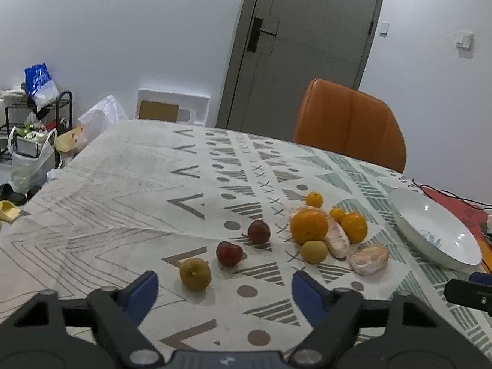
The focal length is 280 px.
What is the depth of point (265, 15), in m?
1.382
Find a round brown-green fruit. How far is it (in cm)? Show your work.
Position in the image: (195, 273)
Edges: (195, 257), (195, 291)
Span in pixels = 291 - 257 = 34 px
Physical span: about 2.8 cm
Depth = focal length * physical span / span in pixels = 280 * 2.8 / 34 = 23.1 cm
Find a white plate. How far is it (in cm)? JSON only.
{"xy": [426, 223], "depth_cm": 42.1}
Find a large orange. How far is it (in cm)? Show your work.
Position in the image: (309, 223)
Edges: (290, 229), (327, 221)
Span in pixels = sqrt((327 - 290)^2 + (229 - 221)^2) = 38 px
Physical span: about 4.2 cm
Depth = focal length * physical span / span in pixels = 280 * 4.2 / 38 = 30.9 cm
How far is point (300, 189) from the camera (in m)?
0.413
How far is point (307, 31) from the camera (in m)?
1.441
